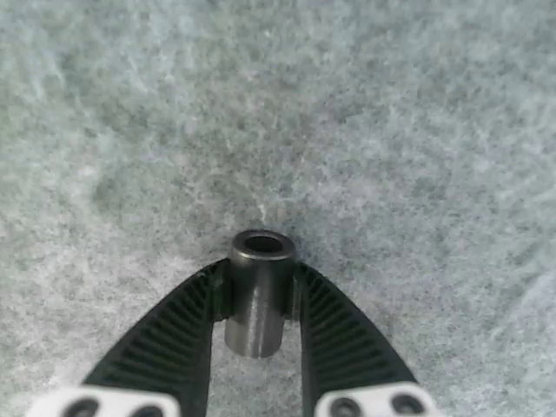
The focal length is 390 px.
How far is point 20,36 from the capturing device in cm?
10.6

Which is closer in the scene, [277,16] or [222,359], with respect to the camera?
[277,16]

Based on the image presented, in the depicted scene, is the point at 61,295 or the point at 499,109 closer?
the point at 499,109

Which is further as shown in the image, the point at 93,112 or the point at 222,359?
the point at 222,359

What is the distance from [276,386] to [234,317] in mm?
41

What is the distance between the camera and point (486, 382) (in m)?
0.137

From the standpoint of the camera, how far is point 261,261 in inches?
4.18

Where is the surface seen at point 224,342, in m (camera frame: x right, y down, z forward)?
(-0.022, 0.047, 0.137)

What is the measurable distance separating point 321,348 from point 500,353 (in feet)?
0.259

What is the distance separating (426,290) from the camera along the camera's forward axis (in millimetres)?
127

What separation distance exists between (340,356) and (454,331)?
62 mm

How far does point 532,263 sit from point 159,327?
0.367 feet

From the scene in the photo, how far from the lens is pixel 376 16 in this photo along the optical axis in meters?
0.102

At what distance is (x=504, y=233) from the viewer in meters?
0.120

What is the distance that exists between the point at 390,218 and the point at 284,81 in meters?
0.051

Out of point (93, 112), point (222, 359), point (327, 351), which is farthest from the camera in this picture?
point (222, 359)

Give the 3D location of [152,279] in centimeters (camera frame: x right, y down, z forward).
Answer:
(-4.4, 2.3, 13.0)

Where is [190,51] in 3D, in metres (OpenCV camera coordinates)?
(-0.026, -0.042, 0.106)

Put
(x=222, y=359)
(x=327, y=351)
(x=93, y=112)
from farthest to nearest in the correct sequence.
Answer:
1. (x=222, y=359)
2. (x=93, y=112)
3. (x=327, y=351)

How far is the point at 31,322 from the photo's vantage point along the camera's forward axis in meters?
0.138

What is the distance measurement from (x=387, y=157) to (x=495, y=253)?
0.047 meters

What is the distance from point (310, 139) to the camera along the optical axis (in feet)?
0.370

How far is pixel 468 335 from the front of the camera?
0.132m
